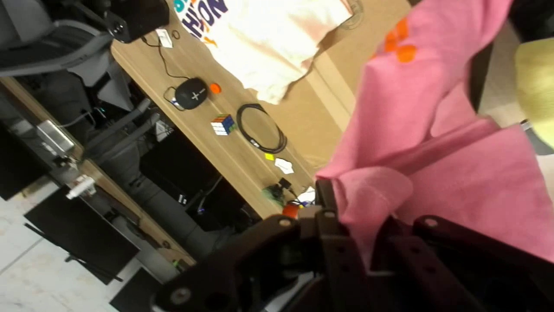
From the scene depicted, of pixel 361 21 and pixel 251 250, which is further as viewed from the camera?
pixel 361 21

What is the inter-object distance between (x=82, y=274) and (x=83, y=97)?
1.725 metres

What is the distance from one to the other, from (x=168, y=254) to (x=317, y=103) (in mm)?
2747

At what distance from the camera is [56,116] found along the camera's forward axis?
102.83 inches

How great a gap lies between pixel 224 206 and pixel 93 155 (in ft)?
4.158

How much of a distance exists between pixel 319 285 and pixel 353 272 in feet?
0.035

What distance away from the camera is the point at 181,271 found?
9.946ft

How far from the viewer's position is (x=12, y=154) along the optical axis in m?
2.542

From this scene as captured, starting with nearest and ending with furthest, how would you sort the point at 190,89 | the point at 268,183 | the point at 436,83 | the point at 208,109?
the point at 436,83 < the point at 190,89 < the point at 208,109 < the point at 268,183

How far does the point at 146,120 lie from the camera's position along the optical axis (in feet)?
10.329

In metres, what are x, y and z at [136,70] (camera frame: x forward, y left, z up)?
(1.342, 0.599, 0.367)

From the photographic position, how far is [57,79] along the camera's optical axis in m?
2.730

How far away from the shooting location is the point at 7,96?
2391mm

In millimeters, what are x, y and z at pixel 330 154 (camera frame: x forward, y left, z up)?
(674, -110, 8)

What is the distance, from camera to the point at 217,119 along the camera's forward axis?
3.975 feet

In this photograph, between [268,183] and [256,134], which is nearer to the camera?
[256,134]

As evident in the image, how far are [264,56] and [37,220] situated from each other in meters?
2.719

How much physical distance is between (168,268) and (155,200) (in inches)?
26.97

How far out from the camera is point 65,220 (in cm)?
257.8

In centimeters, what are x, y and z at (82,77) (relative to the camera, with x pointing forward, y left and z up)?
(168.1, 103.5, 42.3)

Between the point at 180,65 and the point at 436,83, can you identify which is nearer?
the point at 436,83

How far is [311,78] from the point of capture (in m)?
0.572

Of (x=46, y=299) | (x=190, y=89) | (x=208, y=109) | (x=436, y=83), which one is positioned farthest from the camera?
(x=46, y=299)
